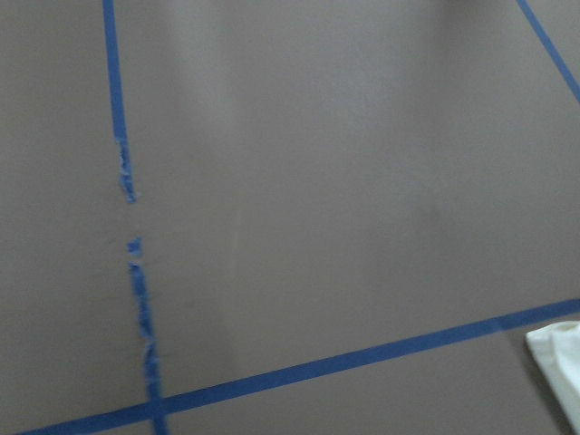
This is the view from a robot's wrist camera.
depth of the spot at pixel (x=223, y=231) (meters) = 0.308
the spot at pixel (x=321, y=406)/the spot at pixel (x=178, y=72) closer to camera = spot at pixel (x=321, y=406)
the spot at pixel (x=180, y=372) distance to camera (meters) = 0.269
